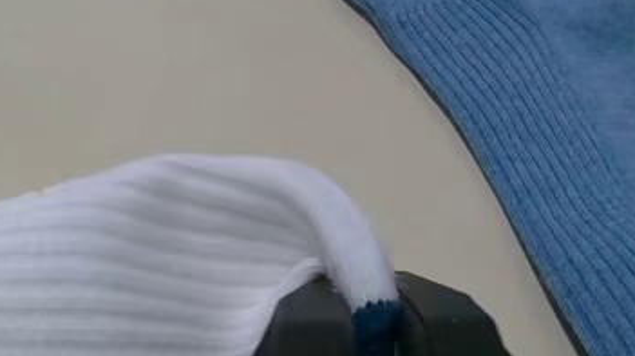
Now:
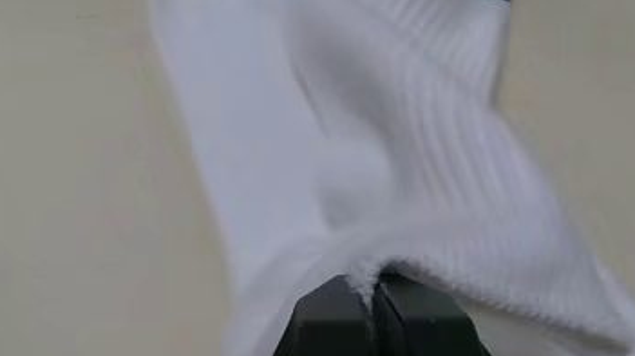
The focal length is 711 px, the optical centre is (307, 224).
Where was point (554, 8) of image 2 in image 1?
hidden
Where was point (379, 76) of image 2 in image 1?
out of view
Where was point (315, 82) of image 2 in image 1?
out of view
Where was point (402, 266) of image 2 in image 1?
moved
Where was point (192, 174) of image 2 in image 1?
out of view
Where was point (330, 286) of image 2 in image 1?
on the gripper
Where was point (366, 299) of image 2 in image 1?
on the gripper
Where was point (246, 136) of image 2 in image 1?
out of view
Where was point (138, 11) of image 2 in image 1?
out of view
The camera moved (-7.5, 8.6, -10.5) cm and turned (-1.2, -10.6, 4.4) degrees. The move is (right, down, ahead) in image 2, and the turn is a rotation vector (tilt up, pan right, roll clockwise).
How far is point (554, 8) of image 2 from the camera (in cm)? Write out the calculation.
In image 1: hidden, so can't triangulate
Depth by eye ~ 23.4 cm
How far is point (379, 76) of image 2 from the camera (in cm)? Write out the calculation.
In image 1: out of view, so can't triangulate
Depth by eye ~ 18.4 cm
